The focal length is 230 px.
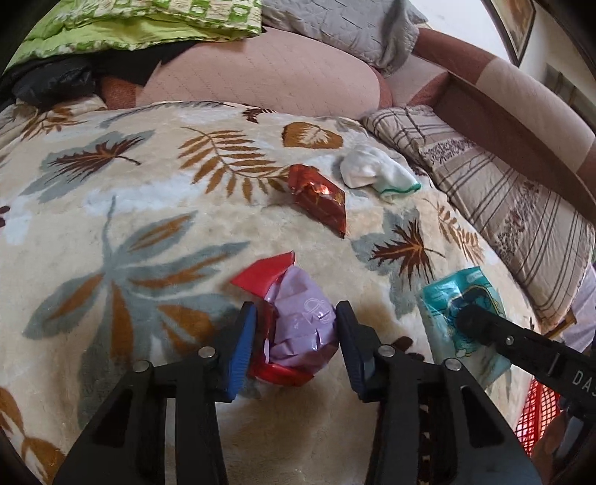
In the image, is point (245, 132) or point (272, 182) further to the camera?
point (245, 132)

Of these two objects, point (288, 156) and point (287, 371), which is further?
point (288, 156)

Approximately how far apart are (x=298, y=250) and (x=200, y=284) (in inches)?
3.18

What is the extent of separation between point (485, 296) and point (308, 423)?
0.128m

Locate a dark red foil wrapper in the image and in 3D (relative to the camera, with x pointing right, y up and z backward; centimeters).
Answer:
[321, 198], at (2.1, 4.3, -19.6)

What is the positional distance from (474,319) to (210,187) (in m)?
0.225

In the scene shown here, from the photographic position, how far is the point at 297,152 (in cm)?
29.5

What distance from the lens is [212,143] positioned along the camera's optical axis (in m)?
0.241

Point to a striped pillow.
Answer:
(495, 194)

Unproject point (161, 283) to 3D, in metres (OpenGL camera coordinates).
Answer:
(-0.082, -0.021, -0.120)

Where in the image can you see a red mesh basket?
[536, 413]

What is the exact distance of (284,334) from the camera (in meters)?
0.095

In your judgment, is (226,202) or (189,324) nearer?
(189,324)

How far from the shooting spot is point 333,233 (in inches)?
8.26

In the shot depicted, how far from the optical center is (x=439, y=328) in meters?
0.110

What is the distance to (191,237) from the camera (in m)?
0.150

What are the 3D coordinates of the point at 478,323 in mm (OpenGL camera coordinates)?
(105, -44, -97)

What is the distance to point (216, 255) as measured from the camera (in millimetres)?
149

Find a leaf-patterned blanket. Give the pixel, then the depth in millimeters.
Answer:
(124, 239), 123 millimeters

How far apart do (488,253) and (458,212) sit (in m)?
0.112

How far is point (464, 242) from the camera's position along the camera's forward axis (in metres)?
0.314

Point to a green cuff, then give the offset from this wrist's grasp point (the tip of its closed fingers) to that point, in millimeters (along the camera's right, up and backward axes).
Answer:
(397, 191), offset (127, 107, -134)
